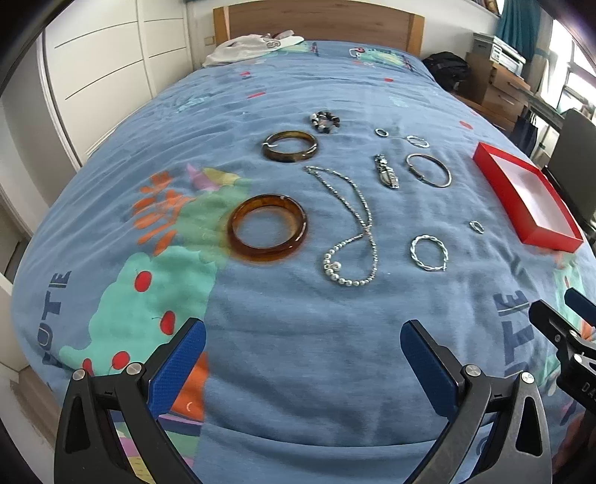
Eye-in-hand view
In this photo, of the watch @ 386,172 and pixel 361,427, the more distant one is the watch @ 386,172.
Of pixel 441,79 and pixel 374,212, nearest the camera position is pixel 374,212.
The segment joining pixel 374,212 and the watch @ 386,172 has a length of 7 cm.
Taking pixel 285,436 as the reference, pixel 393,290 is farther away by 6 cm.
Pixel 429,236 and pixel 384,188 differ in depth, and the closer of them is pixel 429,236.
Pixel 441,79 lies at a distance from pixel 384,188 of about 167 cm.
